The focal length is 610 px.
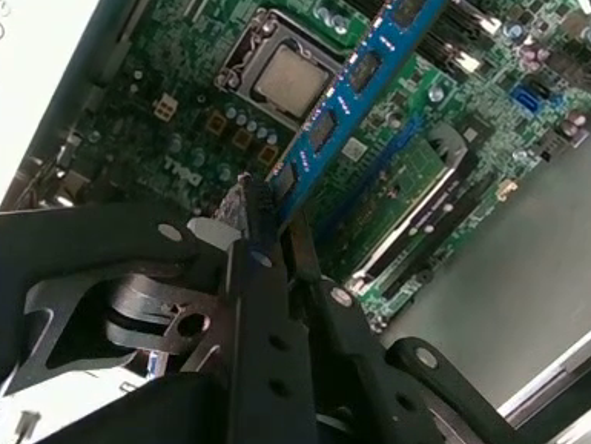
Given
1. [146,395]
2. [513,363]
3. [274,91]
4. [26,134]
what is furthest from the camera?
[274,91]

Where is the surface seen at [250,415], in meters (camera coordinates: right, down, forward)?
(-0.006, 0.025, 0.077)

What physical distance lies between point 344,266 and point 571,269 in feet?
0.379

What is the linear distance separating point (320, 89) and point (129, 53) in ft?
0.364

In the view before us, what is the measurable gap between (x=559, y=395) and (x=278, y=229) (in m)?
0.186

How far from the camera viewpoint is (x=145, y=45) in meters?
0.343

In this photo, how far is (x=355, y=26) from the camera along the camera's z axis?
0.348 meters

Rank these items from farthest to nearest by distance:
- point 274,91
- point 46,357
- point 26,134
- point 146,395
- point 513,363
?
point 274,91
point 513,363
point 26,134
point 46,357
point 146,395

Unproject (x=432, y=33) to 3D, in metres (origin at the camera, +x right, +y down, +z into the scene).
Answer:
(0.073, -0.102, 0.347)

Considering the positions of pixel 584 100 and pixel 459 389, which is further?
pixel 584 100

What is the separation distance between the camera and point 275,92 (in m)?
0.355

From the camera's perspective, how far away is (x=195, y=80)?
35.4 centimetres

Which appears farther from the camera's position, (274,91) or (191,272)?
(274,91)

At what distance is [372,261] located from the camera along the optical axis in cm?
33.6

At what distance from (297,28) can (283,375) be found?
0.930 ft

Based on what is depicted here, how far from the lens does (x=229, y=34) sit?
0.344m

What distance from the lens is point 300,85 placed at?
354 mm

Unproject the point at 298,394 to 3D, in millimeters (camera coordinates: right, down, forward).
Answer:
(0, 25, 86)

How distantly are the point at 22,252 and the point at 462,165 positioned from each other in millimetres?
261

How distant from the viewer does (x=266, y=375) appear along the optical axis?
0.087 meters

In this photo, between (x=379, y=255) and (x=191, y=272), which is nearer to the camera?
(x=191, y=272)

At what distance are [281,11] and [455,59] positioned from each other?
3.82 inches

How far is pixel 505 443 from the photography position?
0.356ft
